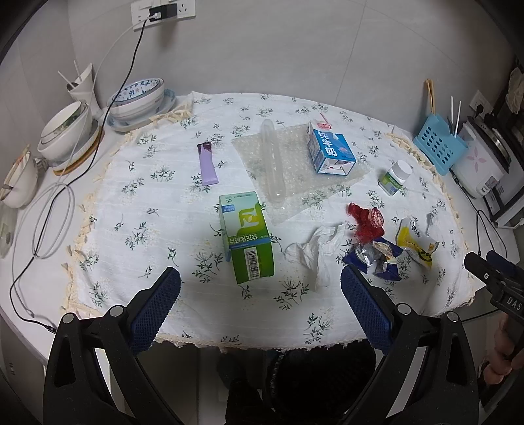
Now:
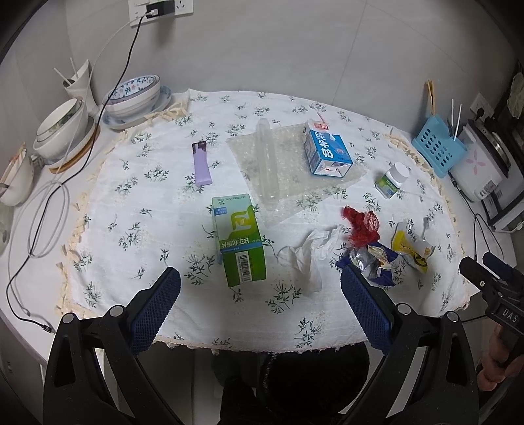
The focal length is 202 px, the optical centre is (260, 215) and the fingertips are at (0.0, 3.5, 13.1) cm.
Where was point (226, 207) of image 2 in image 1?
[234, 205]
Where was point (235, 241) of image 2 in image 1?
[243, 237]
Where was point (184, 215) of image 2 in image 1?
[191, 213]
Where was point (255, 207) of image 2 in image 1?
[262, 205]
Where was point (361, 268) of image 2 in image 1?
[367, 263]
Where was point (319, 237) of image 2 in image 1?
[326, 233]
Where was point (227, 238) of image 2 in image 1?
[235, 234]
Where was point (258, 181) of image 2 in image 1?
[264, 180]
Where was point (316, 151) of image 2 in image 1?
[320, 150]
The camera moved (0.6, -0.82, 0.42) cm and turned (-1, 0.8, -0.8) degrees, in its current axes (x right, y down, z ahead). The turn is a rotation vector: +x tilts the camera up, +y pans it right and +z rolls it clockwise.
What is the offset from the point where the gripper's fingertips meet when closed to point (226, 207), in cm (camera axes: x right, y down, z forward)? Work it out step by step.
Same point in image 1: (234, 205)
Lens distortion: small
Corrected for the turn = (234, 205) rotated by (1, -0.8, 0.8) degrees = (231, 201)
Disparity in y = 201 - 207 = -6 px, too small to triangulate
Estimated depth ≈ 24.1 cm
Right of the camera = (x - centre x) × depth / focal length = (226 - 260) × 24.1 / 202 = -4.1 cm
Down from the camera = (y - centre y) × depth / focal length = (207 - 215) × 24.1 / 202 = -1.0 cm
Offset = (right, down, depth) - fingertips = (-4.1, -1.0, 24.1) - (0.0, 3.5, 13.1) = (-4.1, -4.5, 11.0) cm
Between the fingers? no
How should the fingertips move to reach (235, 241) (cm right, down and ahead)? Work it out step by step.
Same point in image 1: (243, 237)
Lens distortion: small
Corrected for the turn = (243, 237) rotated by (1, -0.8, 0.8) degrees = (240, 233)
Disparity in y = 233 - 241 = -8 px, too small to triangulate
Estimated depth ≈ 22.3 cm
Right of the camera = (x - centre x) × depth / focal length = (235 - 260) × 22.3 / 202 = -2.8 cm
Down from the camera = (y - centre y) × depth / focal length = (241 - 215) × 22.3 / 202 = 2.9 cm
Offset = (right, down, depth) - fingertips = (-2.8, 2.9, 22.3) - (0.0, 3.5, 13.1) = (-2.8, -0.6, 9.2) cm
Between the fingers? no
